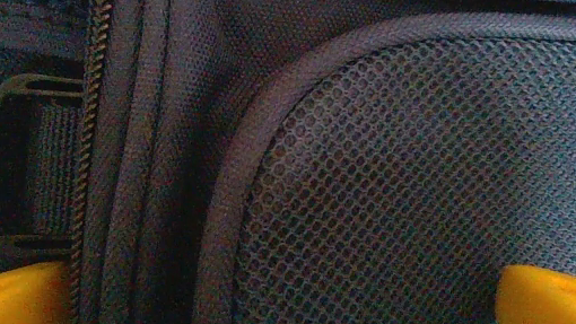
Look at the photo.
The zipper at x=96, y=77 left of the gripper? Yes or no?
Yes.
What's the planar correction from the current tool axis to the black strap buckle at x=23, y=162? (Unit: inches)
Left by 2.2 in, up by 0.9 in.
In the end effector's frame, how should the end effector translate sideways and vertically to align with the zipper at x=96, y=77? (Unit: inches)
Left by 1.4 in, up by 1.7 in.
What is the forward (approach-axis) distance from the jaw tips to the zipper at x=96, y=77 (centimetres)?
1.1 cm.
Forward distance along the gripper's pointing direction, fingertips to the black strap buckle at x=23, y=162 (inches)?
0.5 in.
